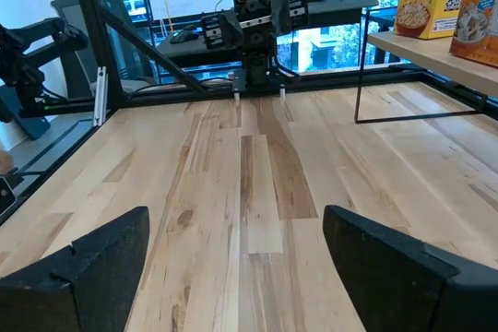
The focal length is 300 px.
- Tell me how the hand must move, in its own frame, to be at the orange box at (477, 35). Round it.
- 9in right / 3in up / 8in forward.
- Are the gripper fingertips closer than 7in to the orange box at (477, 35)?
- No.
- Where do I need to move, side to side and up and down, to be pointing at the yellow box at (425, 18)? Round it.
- 10in right / 4in up.
